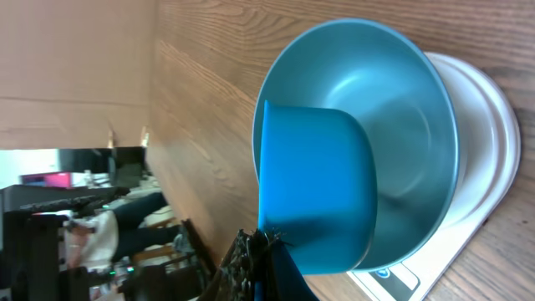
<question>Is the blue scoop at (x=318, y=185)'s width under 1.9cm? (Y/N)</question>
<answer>N</answer>
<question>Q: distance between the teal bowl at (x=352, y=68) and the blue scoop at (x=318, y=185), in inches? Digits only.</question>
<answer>6.1</answer>
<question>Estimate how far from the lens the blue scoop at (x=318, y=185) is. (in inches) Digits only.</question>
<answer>4.1</answer>
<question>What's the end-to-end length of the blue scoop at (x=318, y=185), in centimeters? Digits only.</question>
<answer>6.9</answer>
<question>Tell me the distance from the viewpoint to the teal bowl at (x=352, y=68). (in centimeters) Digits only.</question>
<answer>22.4</answer>
